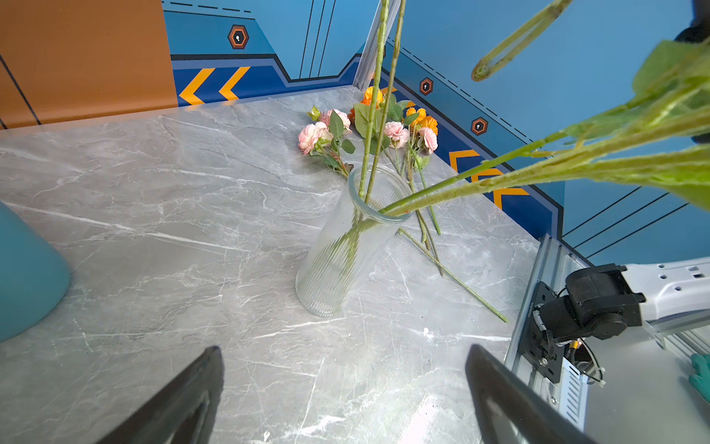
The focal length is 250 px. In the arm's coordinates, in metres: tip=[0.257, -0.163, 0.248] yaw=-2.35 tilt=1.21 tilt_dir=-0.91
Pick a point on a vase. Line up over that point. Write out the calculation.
Vase: at (358, 230)
Going straight down, the gripper lands at: (272, 422)
Gap right in the image: about 0.037 m
Gap up in the image: about 0.118 m
Image right, in the arm's axes = (cos(yaw), sin(yaw)) = (cos(-2.35), sin(-2.35)) = (-0.703, -0.711)
Image up, in the arm's axes = (-sin(yaw), cos(yaw)) = (0.711, -0.703)
Move = gap right * image right + gap up * image up = 0.037 * (-0.703, -0.711) + 0.118 * (0.711, -0.703) = (0.058, -0.109) m
Target = tip + move = (0.257, -0.163) + (0.058, -0.109) = (0.315, -0.272) m
Distance to move = sqrt(0.058^2 + (-0.109)^2) = 0.123 m
Already lined up (within 0.02 m)? 0.123 >= 0.02, so no
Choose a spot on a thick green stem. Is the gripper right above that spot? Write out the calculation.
Thick green stem: at (410, 239)
Going straight down, the gripper lands at: (272, 422)
Gap right in the image: about 0.220 m
Gap up in the image: about 0.274 m
Image right, in the arm's axes = (cos(yaw), sin(yaw)) = (cos(-2.35), sin(-2.35)) = (-0.703, -0.711)
Image up, in the arm's axes = (-sin(yaw), cos(yaw)) = (0.711, -0.703)
Move = gap right * image right + gap up * image up = 0.220 * (-0.703, -0.711) + 0.274 * (0.711, -0.703) = (0.040, -0.349) m
Target = tip + move = (0.257, -0.163) + (0.040, -0.349) = (0.297, -0.512) m
Distance to move = sqrt(0.040^2 + (-0.349)^2) = 0.351 m
Lined up (within 0.02 m)? 0.351 >= 0.02, so no
